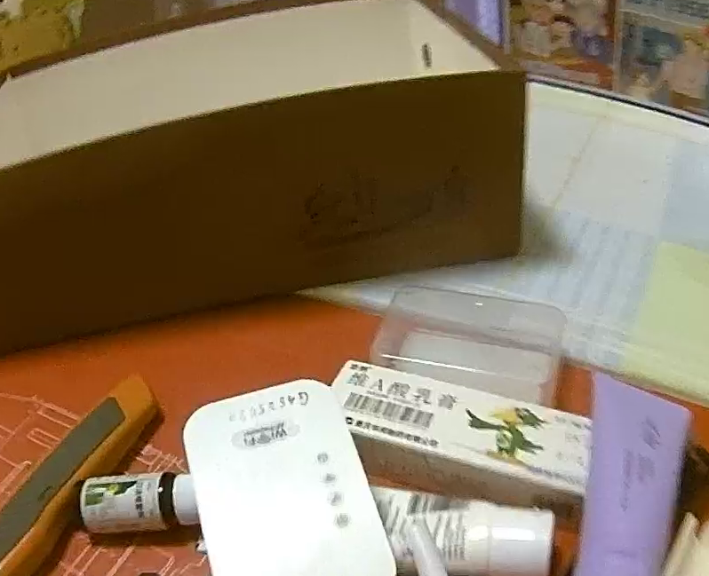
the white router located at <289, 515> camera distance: 0.199 m
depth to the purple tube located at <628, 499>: 0.198 m
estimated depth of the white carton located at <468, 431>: 0.256 m
